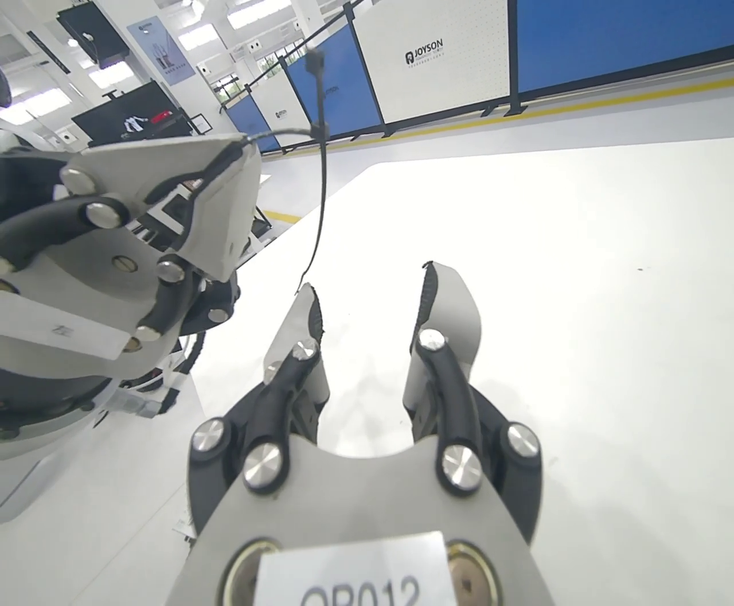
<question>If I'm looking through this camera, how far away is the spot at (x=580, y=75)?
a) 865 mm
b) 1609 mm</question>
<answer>b) 1609 mm</answer>
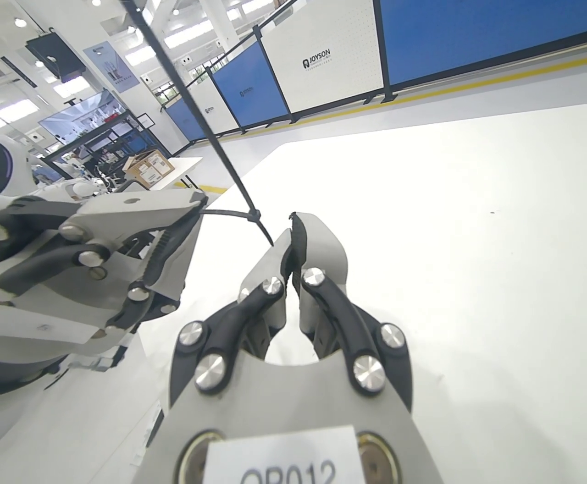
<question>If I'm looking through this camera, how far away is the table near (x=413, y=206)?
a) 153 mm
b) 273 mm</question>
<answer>b) 273 mm</answer>
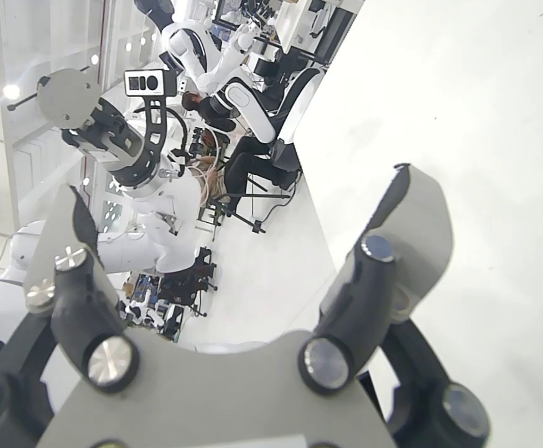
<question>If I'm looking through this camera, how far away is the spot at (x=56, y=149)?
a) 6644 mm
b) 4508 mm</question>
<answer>b) 4508 mm</answer>
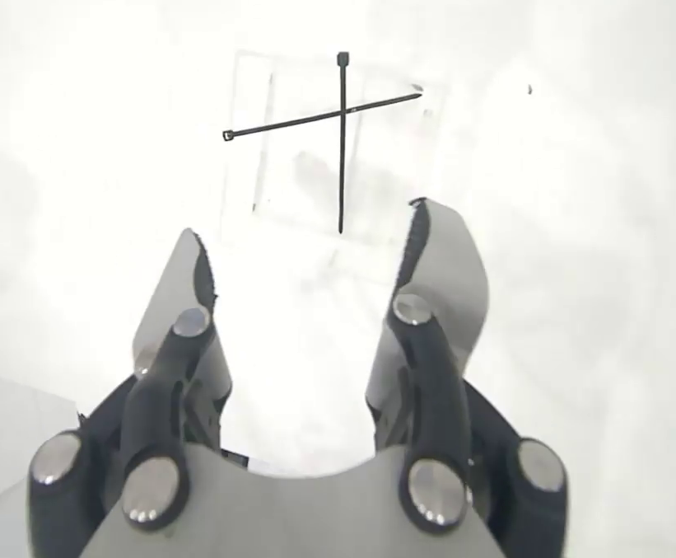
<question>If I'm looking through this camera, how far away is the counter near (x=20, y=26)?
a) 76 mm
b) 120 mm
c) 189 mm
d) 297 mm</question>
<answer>c) 189 mm</answer>
